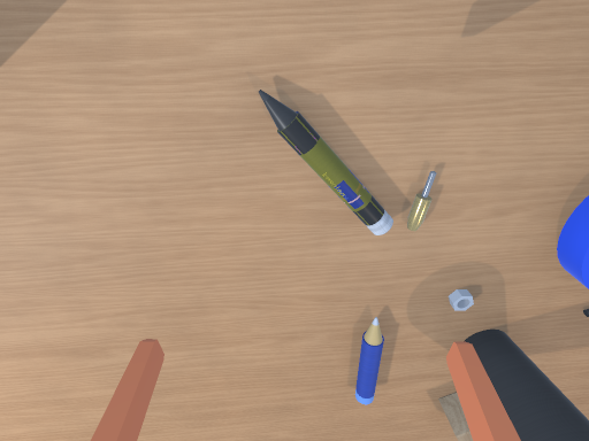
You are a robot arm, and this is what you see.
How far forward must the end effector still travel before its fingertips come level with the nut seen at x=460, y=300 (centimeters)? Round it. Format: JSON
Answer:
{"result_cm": 12}
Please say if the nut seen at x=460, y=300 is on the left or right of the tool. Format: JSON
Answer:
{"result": "right"}
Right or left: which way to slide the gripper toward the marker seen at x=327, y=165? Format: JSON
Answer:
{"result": "right"}
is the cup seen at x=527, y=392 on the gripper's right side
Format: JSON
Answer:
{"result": true}
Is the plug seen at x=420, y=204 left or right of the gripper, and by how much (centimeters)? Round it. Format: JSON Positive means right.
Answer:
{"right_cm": 8}
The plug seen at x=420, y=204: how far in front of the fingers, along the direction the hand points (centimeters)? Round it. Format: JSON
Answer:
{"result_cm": 12}
